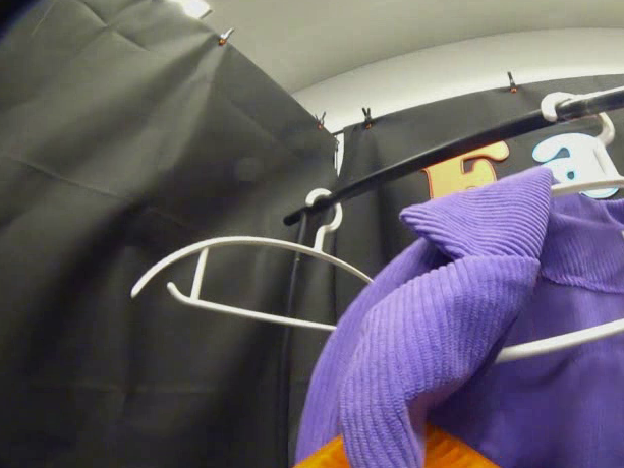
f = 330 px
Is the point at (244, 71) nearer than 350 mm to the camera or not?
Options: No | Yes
No
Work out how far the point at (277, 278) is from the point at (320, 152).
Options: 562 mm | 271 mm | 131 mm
562 mm
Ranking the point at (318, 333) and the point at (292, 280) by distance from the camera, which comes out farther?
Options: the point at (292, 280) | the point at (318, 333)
the point at (318, 333)
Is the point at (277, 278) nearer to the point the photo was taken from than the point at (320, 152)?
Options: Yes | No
Yes
